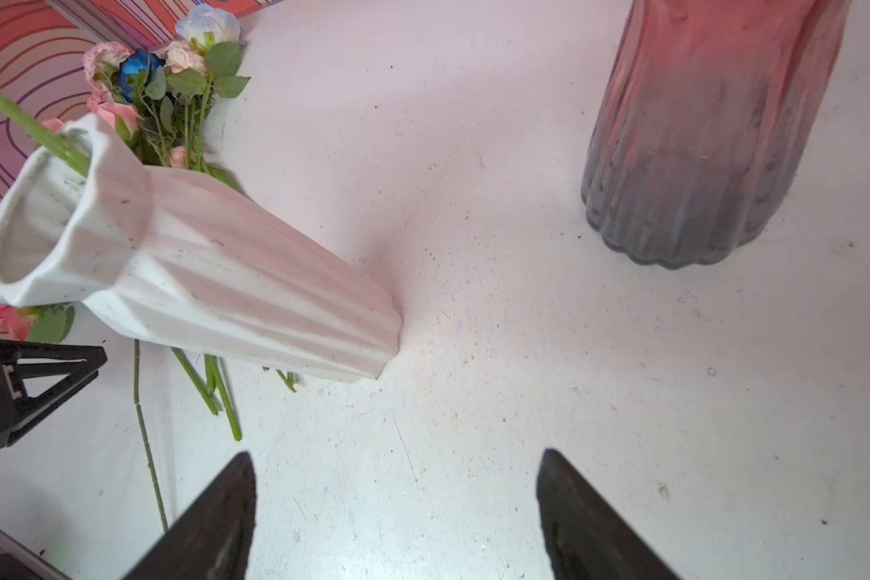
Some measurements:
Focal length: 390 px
Operator: Please tell me the depth of the white vase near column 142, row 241 as seen from the camera. Roughly is fine.
Robot: I'd say 0.15 m.
Operator: In the image from the wrist camera, what shift lines the gripper up on the white vase? Roughly is fine.
Robot: The move is 0.09 m to the left and 0.02 m up.
